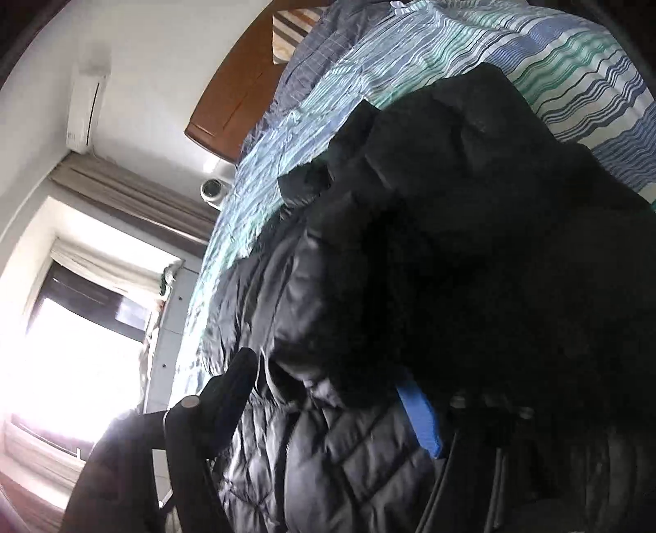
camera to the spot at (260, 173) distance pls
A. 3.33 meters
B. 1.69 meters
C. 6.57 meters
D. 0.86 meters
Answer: D
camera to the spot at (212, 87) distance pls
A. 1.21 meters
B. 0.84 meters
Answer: A
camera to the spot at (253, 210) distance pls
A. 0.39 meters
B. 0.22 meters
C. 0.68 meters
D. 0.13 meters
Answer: C
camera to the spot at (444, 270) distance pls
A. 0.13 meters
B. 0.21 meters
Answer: A
